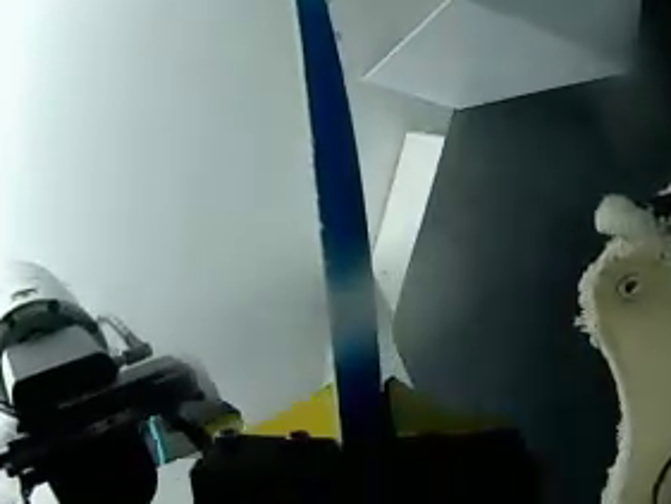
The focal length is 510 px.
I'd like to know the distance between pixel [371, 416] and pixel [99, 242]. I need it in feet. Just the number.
6
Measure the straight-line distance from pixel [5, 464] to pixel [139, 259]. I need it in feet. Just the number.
5
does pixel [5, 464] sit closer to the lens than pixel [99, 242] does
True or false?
true
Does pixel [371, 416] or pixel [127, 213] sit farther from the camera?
pixel [127, 213]
